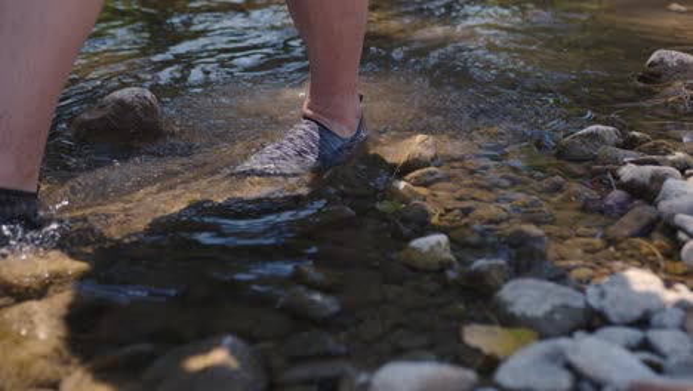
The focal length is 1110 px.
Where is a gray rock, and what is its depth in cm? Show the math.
Pixel: (542, 307)
Endpoints: (496, 296), (590, 316)
Size in pixels = √((590 - 496)² + (316 - 296)²) = 96 px
Real size ≈ 13.5 cm
Depth = focal length × real size / size in pixels = 1110 × 13.5 / 96 = 156.1 cm
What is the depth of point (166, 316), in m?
1.60
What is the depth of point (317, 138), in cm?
211.3
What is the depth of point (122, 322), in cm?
159.0
